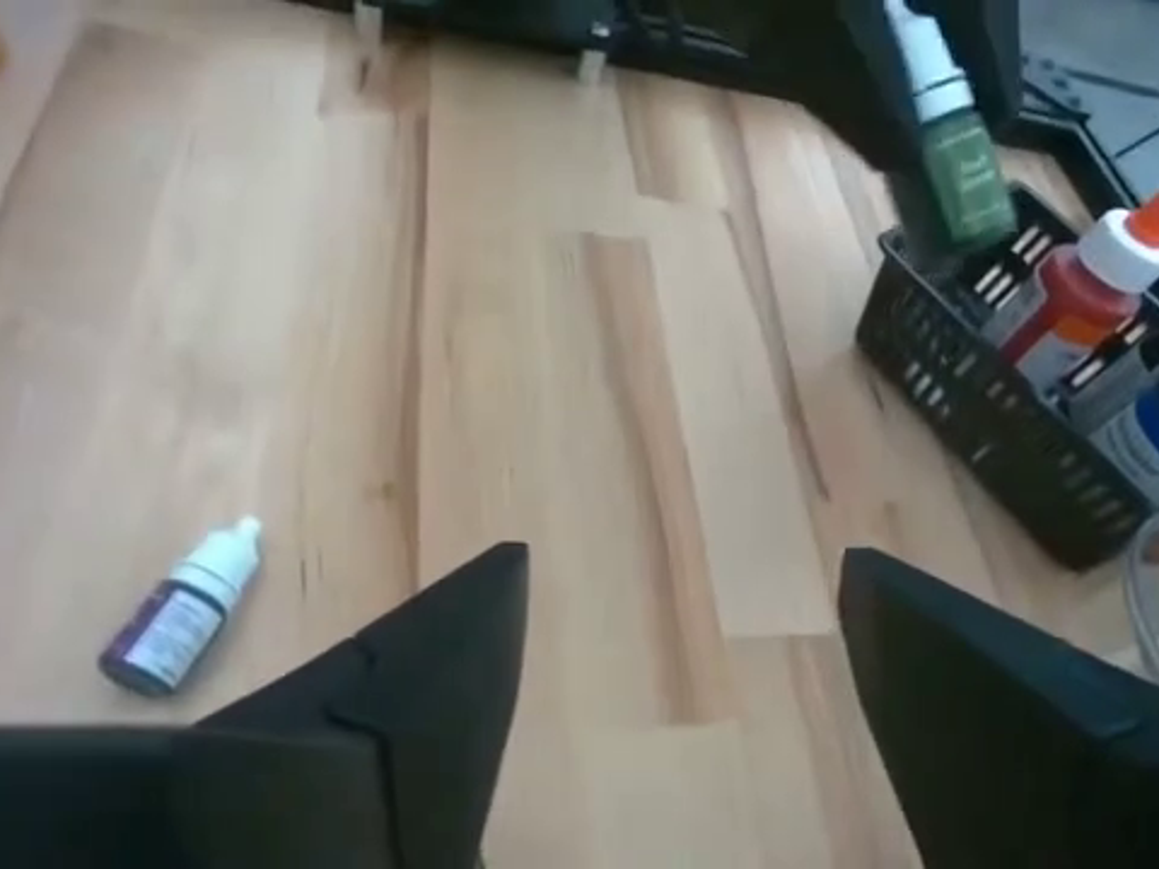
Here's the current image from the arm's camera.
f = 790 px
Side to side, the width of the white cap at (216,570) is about 1.5 cm.
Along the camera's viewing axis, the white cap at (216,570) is 19.8 cm out.
